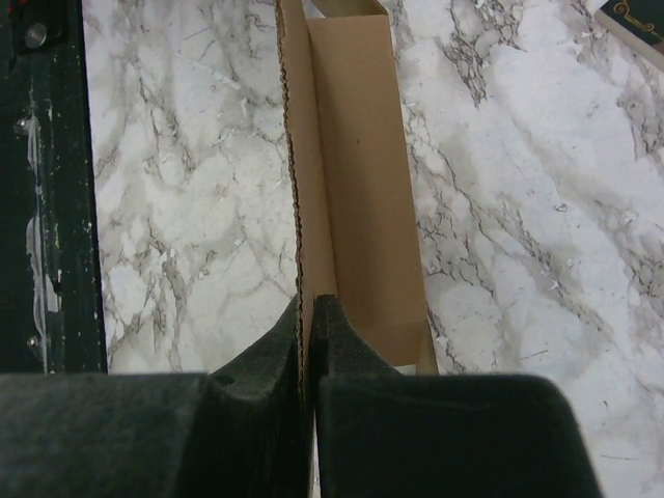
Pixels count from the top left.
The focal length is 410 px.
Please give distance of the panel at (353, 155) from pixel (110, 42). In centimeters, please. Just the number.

37.2

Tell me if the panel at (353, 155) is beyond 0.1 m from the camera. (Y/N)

Y

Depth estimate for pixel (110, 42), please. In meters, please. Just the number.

0.436

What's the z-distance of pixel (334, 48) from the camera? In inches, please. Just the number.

9.1

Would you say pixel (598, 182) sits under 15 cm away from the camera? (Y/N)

N

